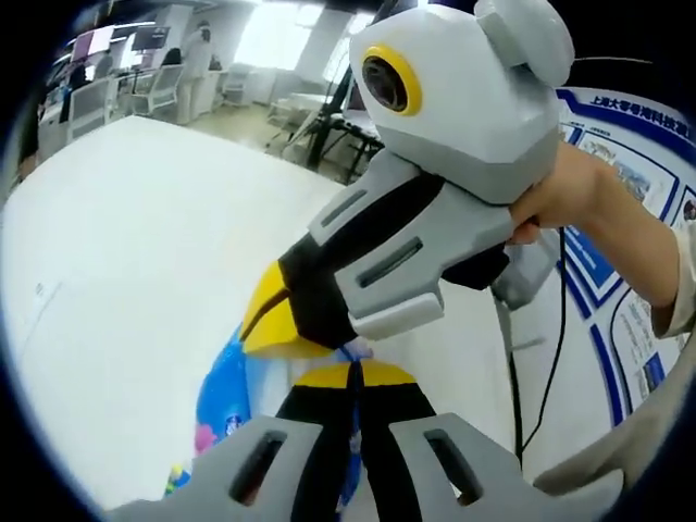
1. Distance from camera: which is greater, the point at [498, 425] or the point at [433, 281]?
The point at [498, 425]
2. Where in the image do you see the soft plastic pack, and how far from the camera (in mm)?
[225, 397], 91 mm
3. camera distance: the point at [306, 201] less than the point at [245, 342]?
No
